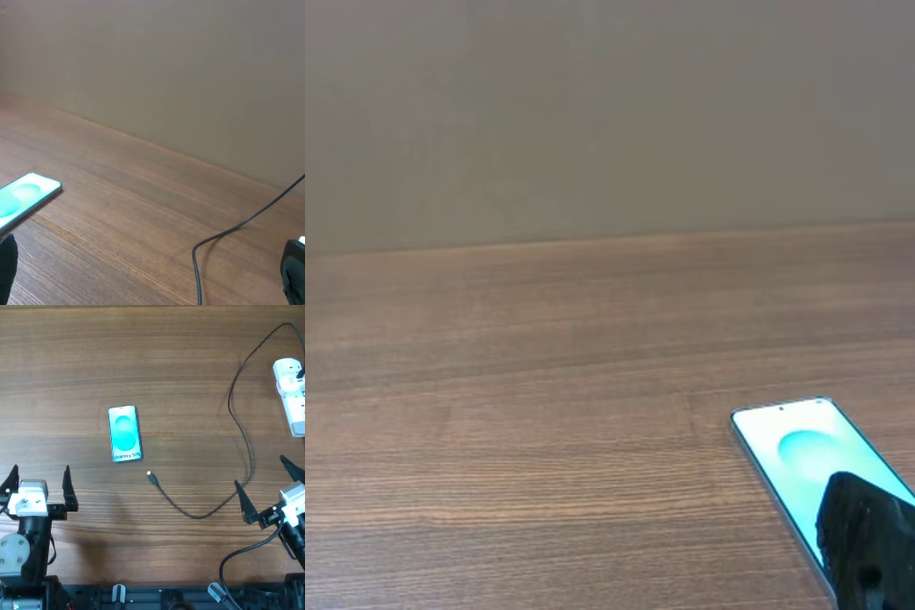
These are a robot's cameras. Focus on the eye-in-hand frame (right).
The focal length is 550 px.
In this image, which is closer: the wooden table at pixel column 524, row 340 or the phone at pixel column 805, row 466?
the phone

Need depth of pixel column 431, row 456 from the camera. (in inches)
13.2 in

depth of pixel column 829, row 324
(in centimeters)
46.3 cm

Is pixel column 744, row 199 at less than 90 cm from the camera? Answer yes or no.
yes

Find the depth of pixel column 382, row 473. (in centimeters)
32.3 cm

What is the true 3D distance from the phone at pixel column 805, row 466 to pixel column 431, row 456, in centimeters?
22.2 cm

